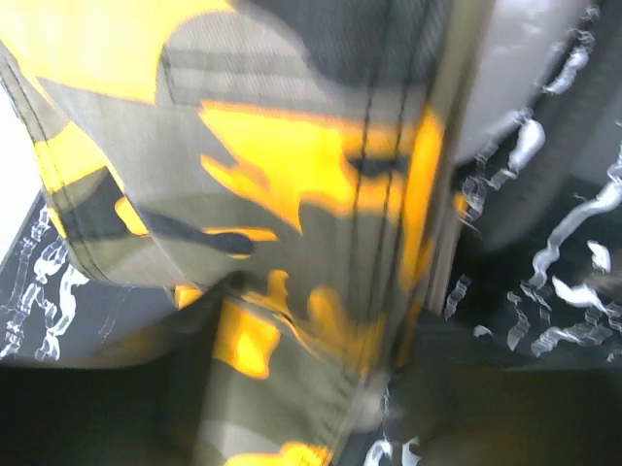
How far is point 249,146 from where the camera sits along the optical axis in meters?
0.08

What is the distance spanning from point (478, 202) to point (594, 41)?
0.331 feet

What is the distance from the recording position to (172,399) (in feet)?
0.25

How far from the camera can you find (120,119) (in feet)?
0.32

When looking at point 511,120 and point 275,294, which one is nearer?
point 275,294

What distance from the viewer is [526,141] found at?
19.6cm

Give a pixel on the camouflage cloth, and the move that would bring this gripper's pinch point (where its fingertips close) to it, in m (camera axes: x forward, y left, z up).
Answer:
(292, 195), offset (-0.064, 0.003, 0.028)

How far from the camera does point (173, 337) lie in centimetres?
8.6

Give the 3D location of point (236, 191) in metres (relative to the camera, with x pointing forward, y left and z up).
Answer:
(0.096, 0.019, 0.011)

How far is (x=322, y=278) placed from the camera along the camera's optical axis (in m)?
0.10

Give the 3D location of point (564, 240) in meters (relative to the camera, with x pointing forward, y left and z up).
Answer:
(0.181, -0.121, -0.002)

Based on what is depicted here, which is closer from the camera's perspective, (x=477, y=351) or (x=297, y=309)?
(x=477, y=351)

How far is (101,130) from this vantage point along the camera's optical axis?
0.342ft

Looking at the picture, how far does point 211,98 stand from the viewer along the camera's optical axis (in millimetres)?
77

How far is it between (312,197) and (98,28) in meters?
0.06

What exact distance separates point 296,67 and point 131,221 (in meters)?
0.15

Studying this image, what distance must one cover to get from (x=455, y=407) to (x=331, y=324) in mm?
56

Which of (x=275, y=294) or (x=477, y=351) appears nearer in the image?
(x=477, y=351)
